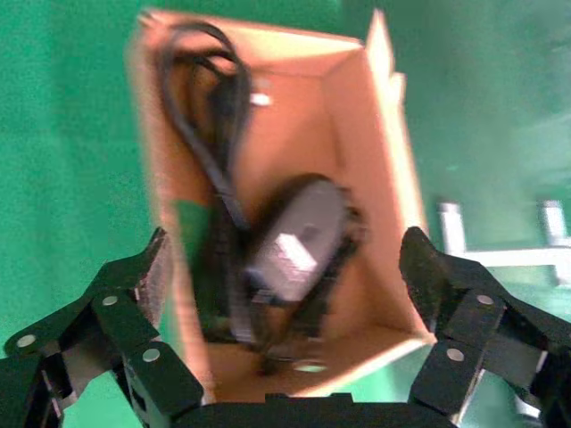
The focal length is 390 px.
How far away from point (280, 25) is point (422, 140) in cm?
116.0

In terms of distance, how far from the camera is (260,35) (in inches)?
10.16

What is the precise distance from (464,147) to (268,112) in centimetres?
129.9

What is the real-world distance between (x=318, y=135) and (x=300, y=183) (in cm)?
5.8

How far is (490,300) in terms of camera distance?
0.347ft

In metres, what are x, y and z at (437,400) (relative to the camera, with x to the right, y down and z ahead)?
(0.028, 0.035, 0.073)

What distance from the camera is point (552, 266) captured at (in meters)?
1.607

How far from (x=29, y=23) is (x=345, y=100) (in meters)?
0.227

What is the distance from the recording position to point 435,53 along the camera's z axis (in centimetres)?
151.1

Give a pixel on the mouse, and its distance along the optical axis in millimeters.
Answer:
[298, 236], 271 millimeters

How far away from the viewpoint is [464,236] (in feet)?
4.429

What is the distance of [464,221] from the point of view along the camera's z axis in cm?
136.3

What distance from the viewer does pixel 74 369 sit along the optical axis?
0.094m

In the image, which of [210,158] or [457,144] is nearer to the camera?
[210,158]

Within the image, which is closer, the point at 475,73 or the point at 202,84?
the point at 202,84

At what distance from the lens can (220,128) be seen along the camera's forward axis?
0.862 ft

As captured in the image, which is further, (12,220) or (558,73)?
(558,73)

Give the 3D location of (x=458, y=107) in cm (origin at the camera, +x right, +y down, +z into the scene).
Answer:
(63.1, -39.2, 147.1)
